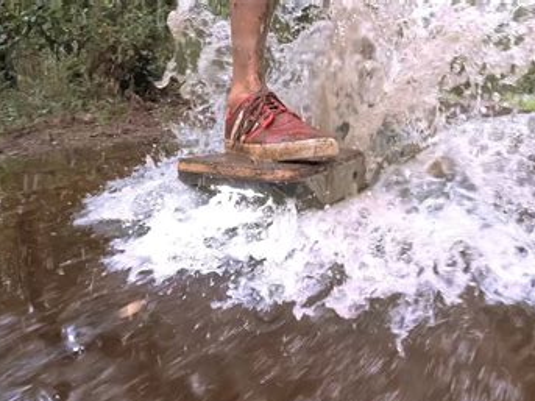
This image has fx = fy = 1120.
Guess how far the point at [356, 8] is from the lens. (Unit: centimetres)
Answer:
About 288.8 cm.
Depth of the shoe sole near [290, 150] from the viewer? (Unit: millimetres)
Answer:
That's 2505 mm.
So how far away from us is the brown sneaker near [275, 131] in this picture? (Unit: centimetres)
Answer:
It's 254.9 cm away.
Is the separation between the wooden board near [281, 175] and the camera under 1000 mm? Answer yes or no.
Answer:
no
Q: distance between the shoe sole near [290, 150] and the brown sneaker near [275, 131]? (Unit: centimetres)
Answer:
My estimate is 7.3 cm.
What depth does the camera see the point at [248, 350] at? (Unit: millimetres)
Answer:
Depth: 1957 mm.
